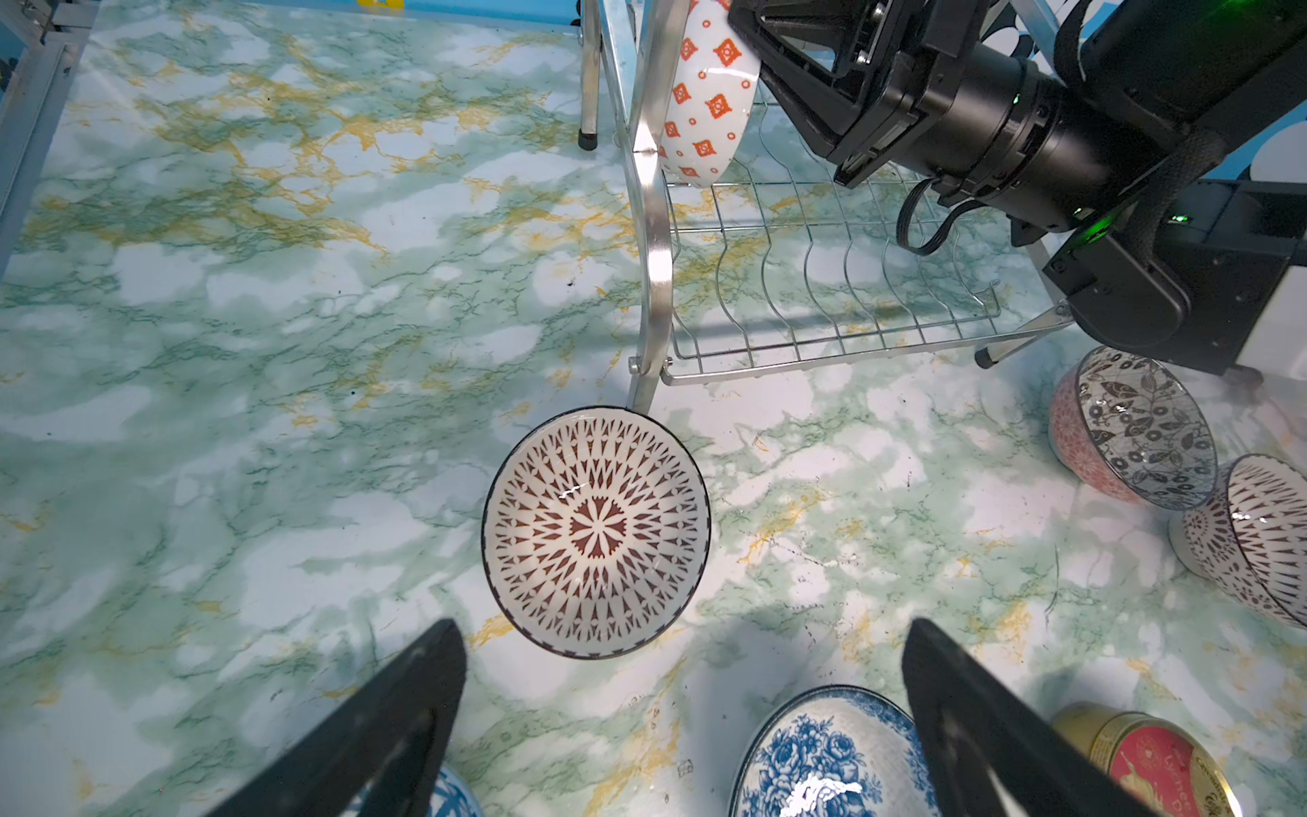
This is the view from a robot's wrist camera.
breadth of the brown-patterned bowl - 116 mm.
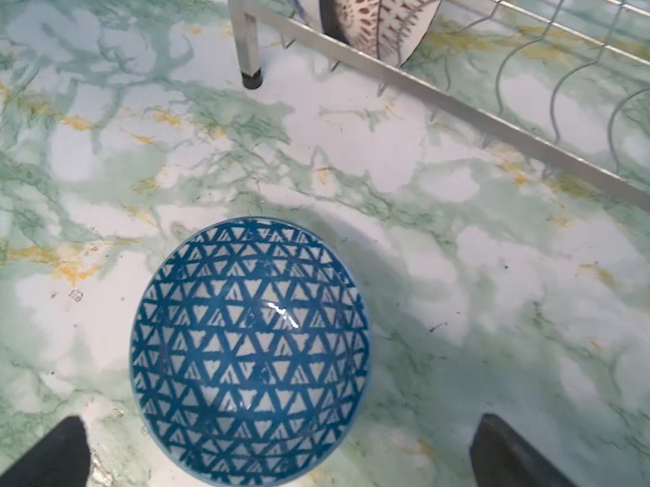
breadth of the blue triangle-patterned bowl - 115 mm.
